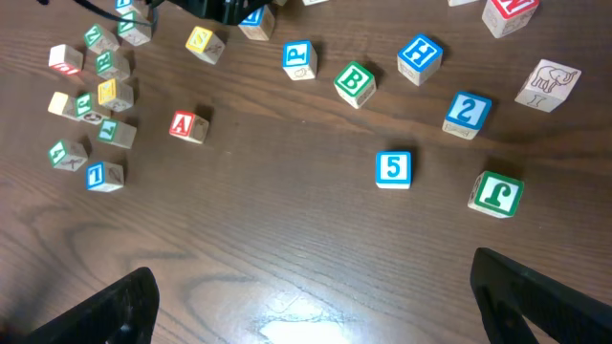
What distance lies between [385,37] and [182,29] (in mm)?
280

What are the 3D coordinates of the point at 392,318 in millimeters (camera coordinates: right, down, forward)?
(82, 136, 281)

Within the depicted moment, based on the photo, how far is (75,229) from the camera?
1.386 ft

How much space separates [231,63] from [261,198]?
0.178m

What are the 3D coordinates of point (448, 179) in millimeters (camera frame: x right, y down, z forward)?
(135, 9, 289)

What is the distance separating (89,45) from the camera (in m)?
0.439

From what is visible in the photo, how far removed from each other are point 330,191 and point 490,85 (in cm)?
18.4

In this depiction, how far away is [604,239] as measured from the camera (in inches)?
9.68

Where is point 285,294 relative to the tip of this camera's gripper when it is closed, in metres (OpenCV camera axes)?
(-0.018, 0.092, 0.221)

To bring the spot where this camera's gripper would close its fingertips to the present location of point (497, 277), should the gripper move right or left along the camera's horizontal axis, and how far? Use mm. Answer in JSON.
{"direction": "right", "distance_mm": 52}

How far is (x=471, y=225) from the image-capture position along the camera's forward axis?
0.276 m

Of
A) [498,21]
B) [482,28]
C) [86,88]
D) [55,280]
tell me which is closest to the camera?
[498,21]

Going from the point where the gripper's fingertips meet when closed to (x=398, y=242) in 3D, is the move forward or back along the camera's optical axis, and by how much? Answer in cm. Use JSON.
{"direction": "forward", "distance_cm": 19.8}

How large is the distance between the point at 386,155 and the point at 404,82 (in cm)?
9.0

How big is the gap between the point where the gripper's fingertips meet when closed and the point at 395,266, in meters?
0.220

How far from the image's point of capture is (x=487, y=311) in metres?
0.088

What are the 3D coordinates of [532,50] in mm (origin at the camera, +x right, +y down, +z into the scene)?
(214, -112, 288)

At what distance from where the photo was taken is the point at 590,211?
0.826 feet

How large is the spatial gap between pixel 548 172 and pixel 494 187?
6.0 cm

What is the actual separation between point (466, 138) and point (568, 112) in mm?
86

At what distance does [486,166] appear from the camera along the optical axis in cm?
28.1

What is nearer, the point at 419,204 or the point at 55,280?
the point at 419,204

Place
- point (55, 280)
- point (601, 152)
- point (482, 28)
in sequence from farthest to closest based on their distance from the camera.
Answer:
point (55, 280) > point (482, 28) > point (601, 152)

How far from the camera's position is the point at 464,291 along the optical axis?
10.55 inches

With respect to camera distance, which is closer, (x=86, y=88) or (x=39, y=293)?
(x=39, y=293)

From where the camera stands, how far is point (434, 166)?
0.295 meters
